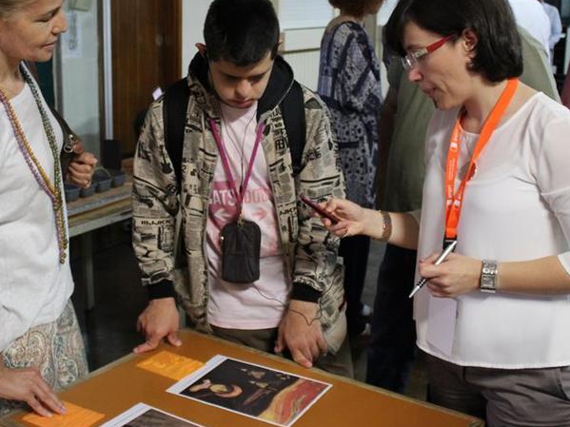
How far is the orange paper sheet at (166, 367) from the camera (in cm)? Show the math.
Endpoints: (137, 366), (203, 363)
Actual size ≈ 13.4 cm
Size in pixels = √((203 − 137)² + (366 − 363)²) = 66 px
Focal length ≈ 750 px
Distance = focal length × actual size / size in pixels = 750 × 13.4 / 66 = 152.3 cm
